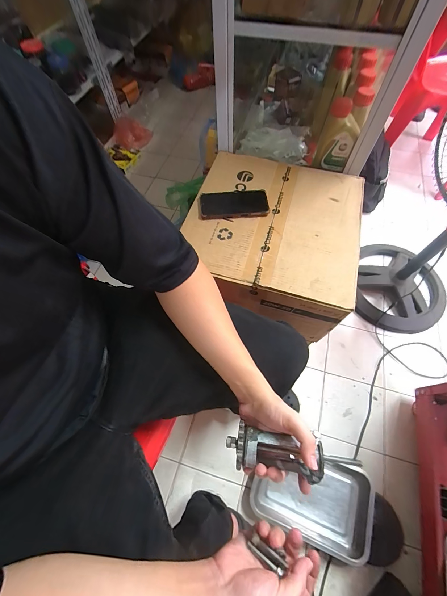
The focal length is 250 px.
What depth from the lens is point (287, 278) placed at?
509mm

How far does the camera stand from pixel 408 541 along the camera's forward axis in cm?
67.4

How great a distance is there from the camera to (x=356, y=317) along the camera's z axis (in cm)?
98.7

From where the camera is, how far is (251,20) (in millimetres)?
471

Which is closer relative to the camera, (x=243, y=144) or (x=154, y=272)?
(x=154, y=272)

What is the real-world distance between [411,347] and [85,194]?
3.726 ft

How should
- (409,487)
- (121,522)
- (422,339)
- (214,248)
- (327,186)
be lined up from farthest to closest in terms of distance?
(422,339) → (409,487) → (327,186) → (214,248) → (121,522)

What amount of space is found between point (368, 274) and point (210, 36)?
2.034 m

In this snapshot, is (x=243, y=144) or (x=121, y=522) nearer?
(x=121, y=522)

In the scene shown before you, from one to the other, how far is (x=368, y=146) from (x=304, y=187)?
0.176 metres

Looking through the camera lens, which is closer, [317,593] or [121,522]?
[121,522]

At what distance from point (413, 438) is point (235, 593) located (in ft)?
2.678

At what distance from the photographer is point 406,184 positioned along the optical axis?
1377 millimetres

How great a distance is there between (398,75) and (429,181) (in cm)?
117.6

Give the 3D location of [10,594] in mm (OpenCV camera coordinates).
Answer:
(-189, 263, 218)

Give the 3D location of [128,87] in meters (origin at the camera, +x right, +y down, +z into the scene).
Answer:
(-0.629, -1.395, 1.626)

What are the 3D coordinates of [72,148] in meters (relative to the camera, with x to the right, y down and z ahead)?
(-0.116, -0.115, 0.189)

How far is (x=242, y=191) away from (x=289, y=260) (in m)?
0.241

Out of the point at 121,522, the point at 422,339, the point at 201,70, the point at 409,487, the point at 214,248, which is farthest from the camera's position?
the point at 201,70

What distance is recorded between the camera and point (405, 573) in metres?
0.647

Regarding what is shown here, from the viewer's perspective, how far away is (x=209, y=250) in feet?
1.793

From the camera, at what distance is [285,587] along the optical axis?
0.257 meters

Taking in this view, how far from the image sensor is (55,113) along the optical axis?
0.177m
